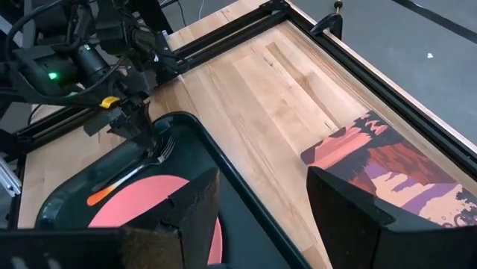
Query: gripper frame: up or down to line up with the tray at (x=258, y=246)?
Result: down
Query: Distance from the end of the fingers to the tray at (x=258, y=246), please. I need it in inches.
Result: 11.1 in
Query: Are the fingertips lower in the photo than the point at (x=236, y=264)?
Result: no
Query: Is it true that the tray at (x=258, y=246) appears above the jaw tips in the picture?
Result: no
